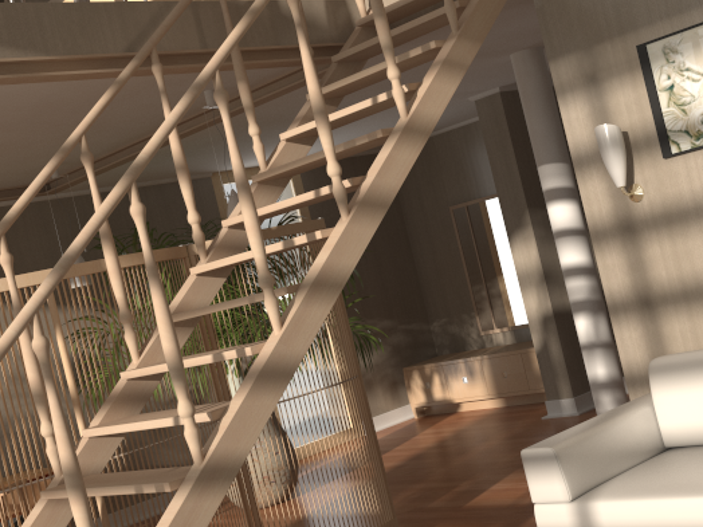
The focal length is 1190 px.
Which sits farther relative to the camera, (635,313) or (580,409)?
(580,409)

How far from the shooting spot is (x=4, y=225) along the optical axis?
14.8ft

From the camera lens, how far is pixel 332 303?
423 centimetres

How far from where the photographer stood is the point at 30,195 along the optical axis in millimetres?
4606

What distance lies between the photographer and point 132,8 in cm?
519

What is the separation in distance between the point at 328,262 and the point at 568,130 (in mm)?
1564

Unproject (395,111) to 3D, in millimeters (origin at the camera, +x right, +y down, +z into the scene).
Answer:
(312, -1075, 8442)

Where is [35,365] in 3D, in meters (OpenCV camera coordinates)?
(-1.15, 0.37, 4.50)

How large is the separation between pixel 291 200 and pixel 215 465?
131 centimetres

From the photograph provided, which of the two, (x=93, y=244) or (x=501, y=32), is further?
(x=93, y=244)

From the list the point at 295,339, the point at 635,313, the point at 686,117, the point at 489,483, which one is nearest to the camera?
the point at 295,339

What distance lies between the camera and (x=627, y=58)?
4.96m

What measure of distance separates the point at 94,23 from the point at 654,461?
9.45 ft

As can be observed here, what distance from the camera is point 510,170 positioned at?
27.8 ft

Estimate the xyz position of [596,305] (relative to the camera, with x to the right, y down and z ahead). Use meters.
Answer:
(1.45, 0.25, 6.94)

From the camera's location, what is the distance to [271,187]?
533cm

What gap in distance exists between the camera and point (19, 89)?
5.38 meters

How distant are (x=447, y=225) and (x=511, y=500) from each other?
4.60 metres

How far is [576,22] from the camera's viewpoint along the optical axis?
16.8 ft

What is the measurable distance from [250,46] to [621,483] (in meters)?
2.69

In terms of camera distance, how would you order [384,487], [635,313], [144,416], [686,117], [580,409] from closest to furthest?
[144,416]
[686,117]
[635,313]
[384,487]
[580,409]

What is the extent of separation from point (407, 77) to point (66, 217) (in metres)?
3.02

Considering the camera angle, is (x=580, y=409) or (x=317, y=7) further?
(x=580, y=409)
